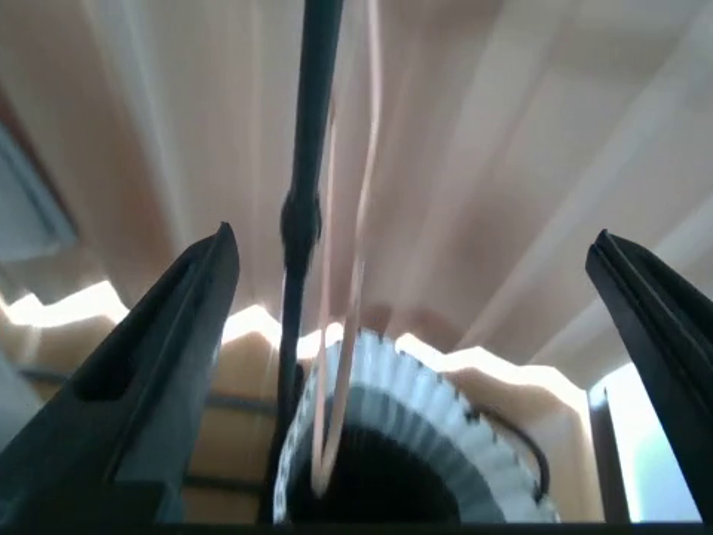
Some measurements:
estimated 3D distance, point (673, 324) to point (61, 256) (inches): 35
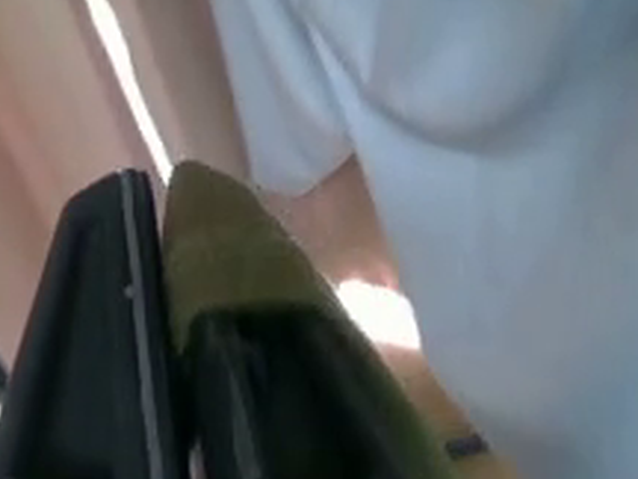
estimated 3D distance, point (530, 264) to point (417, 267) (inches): 4
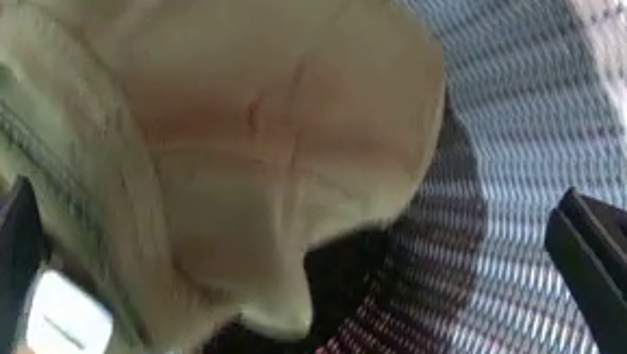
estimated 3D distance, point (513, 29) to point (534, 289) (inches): 7
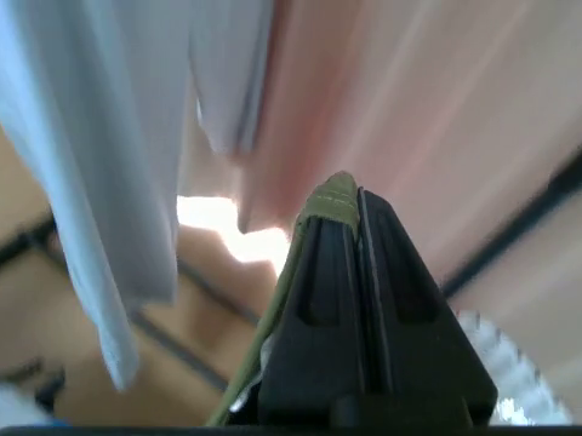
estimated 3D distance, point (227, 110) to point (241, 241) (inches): 14
